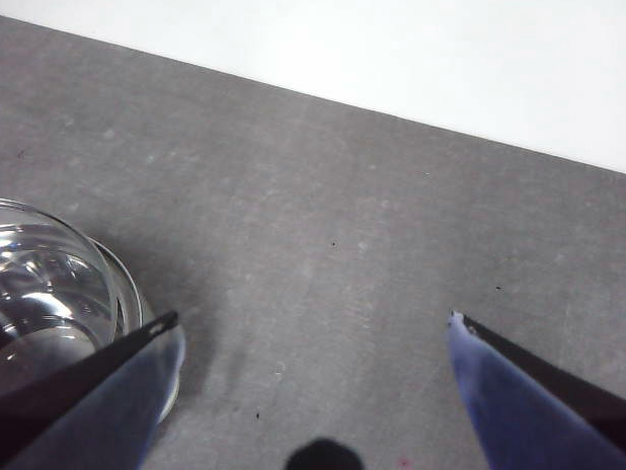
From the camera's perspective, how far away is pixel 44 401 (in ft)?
0.257

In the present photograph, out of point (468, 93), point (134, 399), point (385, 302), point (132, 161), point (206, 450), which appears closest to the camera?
point (134, 399)

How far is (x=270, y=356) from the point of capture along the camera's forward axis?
516mm

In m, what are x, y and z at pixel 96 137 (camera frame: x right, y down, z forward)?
(-0.313, -0.142, 0.668)

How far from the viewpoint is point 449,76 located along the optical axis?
0.696 metres

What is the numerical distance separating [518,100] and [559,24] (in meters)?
0.124

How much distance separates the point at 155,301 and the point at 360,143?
39.0 centimetres

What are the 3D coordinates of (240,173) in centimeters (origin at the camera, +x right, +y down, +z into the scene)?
(-10.5, -8.9, 66.1)

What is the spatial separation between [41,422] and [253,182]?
23.41 inches

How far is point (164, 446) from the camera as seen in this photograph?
45.3 centimetres

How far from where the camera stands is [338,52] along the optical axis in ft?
2.327

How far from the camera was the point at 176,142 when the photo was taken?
682mm

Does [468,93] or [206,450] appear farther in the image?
[468,93]

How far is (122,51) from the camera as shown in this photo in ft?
2.580

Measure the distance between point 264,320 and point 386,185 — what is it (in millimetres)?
279

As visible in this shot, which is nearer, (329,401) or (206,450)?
(206,450)

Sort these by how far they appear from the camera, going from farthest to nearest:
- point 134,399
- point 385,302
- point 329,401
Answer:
point 385,302
point 329,401
point 134,399

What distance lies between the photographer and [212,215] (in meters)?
0.615

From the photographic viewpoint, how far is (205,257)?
1.894ft

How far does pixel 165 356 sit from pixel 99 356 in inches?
0.71

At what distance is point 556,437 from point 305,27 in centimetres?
70.5

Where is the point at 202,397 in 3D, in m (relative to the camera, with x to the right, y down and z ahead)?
(-0.117, 0.171, 0.483)

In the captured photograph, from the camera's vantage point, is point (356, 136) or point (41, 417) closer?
point (41, 417)
